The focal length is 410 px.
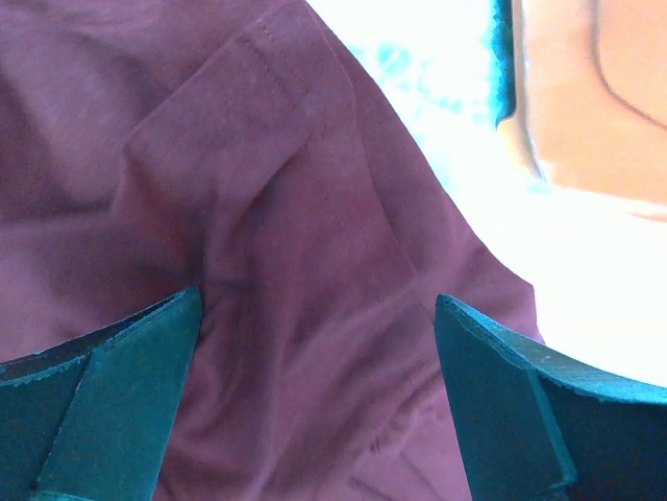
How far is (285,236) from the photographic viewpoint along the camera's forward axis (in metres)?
0.150

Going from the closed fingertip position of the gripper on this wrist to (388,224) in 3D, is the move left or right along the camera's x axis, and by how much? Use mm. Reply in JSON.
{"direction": "right", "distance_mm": 29}

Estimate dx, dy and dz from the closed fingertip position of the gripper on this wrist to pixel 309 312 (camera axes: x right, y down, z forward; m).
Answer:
(-0.003, 0.006, 0.010)

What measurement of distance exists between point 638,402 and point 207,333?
130 millimetres

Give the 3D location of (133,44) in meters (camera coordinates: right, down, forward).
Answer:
(-0.062, -0.066, 0.127)

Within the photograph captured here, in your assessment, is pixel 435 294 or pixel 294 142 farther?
pixel 435 294

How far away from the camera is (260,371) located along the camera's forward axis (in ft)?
0.510

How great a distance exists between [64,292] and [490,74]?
19.8 cm

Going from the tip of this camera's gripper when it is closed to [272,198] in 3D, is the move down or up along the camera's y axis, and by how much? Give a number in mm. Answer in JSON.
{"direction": "up", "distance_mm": 37}

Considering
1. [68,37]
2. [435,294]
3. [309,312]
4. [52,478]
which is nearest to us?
[52,478]

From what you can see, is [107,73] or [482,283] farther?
[482,283]

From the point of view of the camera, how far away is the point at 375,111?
157 millimetres

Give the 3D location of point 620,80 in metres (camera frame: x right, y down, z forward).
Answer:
(0.095, -0.057, 0.133)

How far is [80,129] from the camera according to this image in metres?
0.125

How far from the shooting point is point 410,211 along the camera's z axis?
0.172 meters

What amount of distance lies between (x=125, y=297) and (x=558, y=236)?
0.226 m

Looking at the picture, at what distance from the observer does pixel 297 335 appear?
159 millimetres

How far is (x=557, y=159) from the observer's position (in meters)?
0.174

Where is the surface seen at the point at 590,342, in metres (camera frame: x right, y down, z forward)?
(0.175, 0.061, 0.273)

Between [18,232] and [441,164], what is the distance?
168 mm

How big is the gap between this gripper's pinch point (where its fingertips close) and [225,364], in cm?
4.2

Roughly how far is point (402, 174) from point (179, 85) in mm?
89

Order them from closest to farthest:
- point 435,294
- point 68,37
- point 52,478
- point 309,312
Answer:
point 52,478 < point 68,37 < point 309,312 < point 435,294

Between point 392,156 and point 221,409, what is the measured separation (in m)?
0.119

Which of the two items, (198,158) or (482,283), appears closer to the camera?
(198,158)

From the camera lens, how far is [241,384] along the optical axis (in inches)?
6.12

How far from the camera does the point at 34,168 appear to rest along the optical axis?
0.125m
